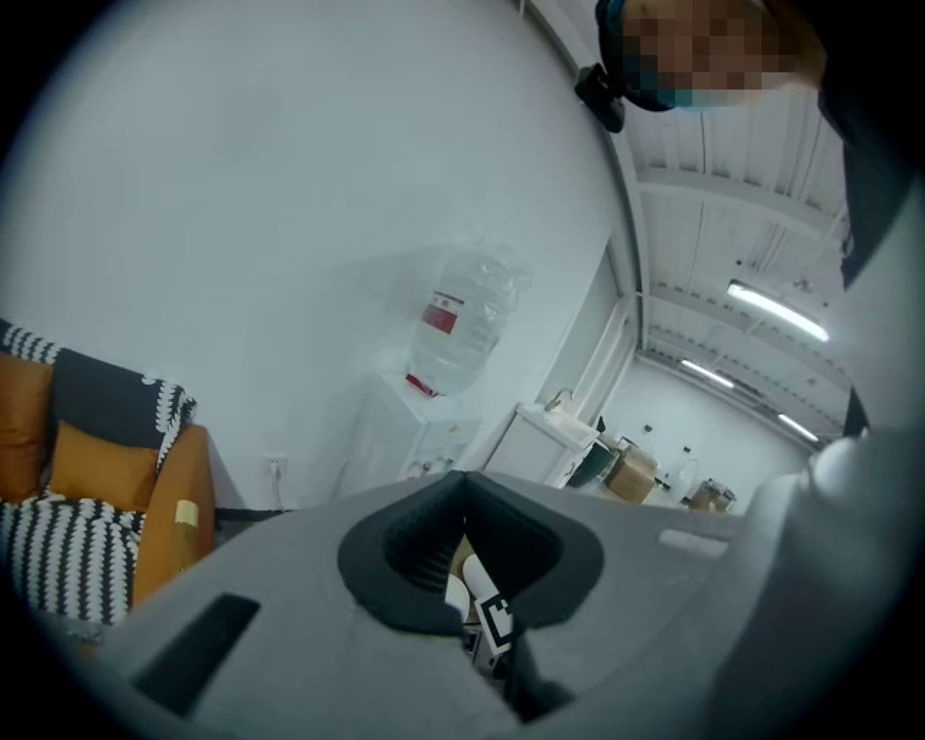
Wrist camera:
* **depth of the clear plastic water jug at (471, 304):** 59 centimeters
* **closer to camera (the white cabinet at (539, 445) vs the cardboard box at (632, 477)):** The white cabinet
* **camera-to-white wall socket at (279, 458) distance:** 62 centimeters
